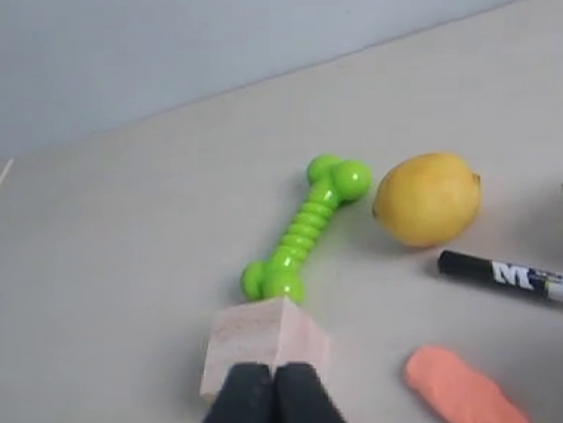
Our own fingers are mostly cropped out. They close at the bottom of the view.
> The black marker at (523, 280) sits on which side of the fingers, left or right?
Right!
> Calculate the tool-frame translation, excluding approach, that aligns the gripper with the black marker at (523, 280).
You'd move 15 centimetres right and 11 centimetres down.
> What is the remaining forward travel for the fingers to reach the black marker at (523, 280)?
29 centimetres more.
